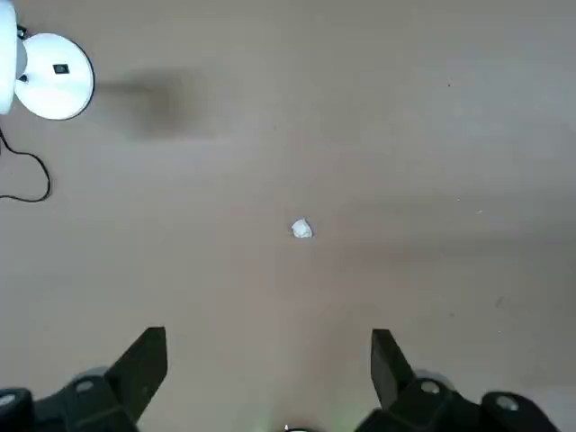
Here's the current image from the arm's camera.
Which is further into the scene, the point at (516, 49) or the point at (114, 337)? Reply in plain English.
It would be the point at (114, 337).
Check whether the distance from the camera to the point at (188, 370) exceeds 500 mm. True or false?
true
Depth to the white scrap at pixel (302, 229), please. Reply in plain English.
Looks like 617 mm.
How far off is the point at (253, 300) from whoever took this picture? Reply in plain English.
It's about 652 mm away.
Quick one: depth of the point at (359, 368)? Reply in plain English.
Around 667 mm.
